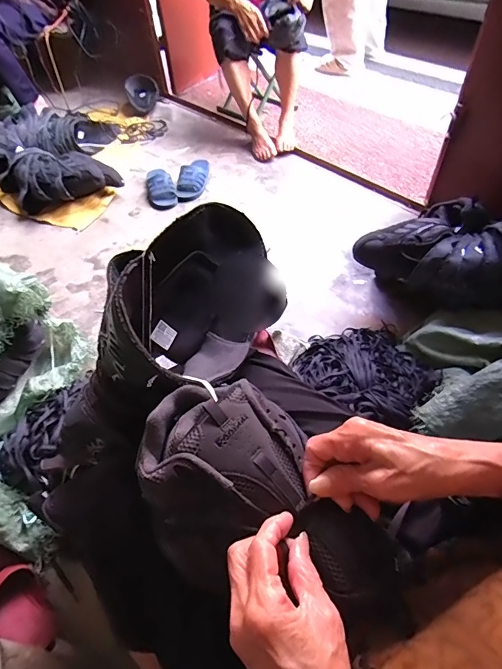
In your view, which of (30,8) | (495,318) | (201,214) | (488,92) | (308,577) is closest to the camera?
(308,577)

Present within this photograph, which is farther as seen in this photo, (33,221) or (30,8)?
(30,8)

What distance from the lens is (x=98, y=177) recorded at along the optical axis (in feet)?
4.671

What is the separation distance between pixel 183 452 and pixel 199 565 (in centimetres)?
9.2

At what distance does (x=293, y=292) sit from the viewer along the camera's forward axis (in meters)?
1.206

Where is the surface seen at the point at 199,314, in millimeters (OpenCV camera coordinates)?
(-62, -24, 487)

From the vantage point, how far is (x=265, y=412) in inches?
13.71

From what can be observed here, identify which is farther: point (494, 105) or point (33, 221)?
point (33, 221)

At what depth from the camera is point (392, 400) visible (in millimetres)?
794

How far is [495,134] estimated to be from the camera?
1170 mm

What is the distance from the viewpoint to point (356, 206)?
1451mm

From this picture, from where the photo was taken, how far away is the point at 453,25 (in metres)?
2.202

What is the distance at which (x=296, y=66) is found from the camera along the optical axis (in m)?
2.262

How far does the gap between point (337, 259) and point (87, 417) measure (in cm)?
96.2

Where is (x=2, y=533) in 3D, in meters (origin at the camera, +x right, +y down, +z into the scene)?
(-0.430, 0.344, 0.691)

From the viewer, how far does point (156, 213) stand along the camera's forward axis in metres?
1.452

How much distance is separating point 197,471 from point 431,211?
3.299 ft

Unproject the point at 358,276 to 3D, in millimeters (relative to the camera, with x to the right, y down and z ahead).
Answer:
(321, -173, 1191)

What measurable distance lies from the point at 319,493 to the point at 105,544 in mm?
203

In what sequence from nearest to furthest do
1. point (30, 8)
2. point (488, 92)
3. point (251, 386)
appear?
point (251, 386) → point (488, 92) → point (30, 8)

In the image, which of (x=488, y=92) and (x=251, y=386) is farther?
(x=488, y=92)

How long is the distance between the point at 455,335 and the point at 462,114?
721 mm

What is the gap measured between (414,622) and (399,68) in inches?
101.62
